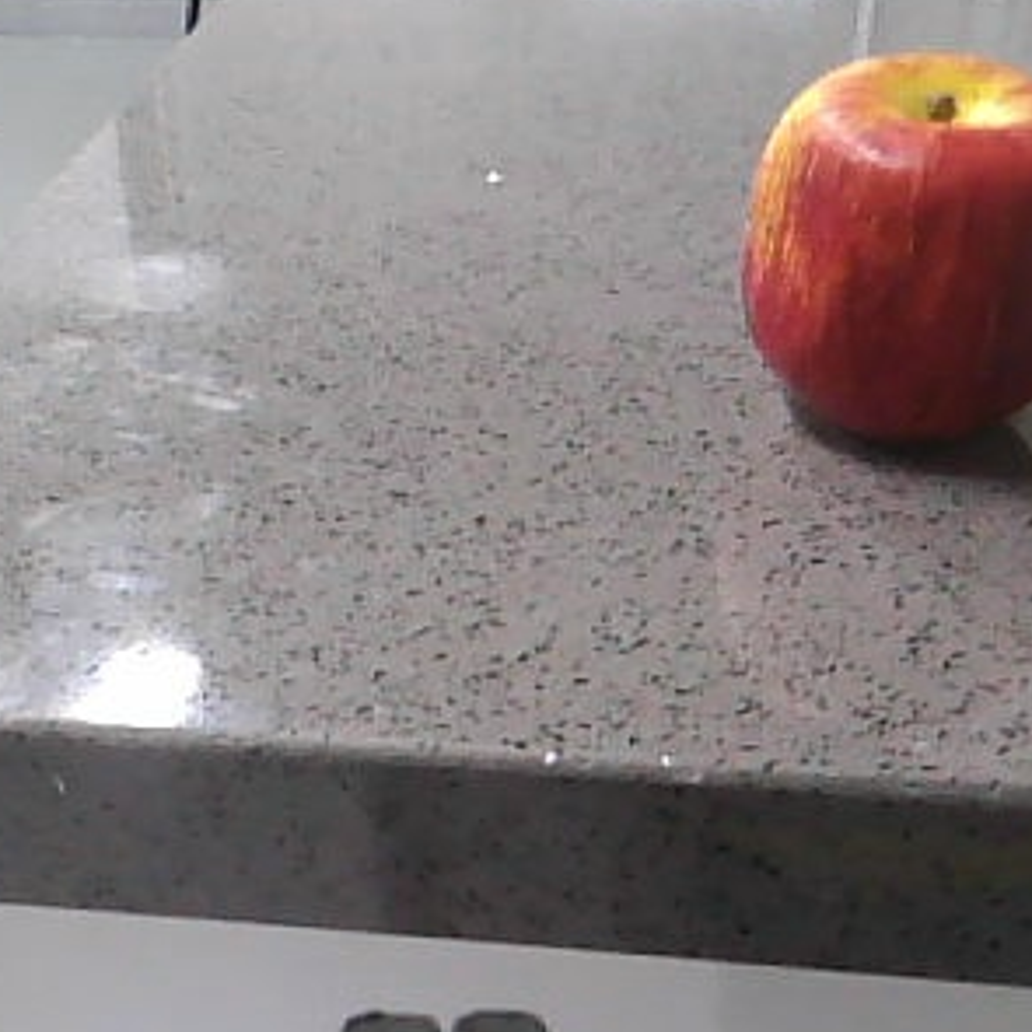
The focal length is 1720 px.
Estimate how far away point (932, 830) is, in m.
0.259
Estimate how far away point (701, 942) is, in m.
0.277
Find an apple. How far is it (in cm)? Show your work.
Position in the image: (939, 239)
Opposite edges: (880, 443), (977, 56)
Apparent span = √((977 - 880)² + (443 - 56)²) = 399 px
Actual span ≈ 7.7 cm
Distance = focal length × actual span / apparent span = 1720 × 7.7 / 399 = 33.2 cm
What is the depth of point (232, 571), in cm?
30.9
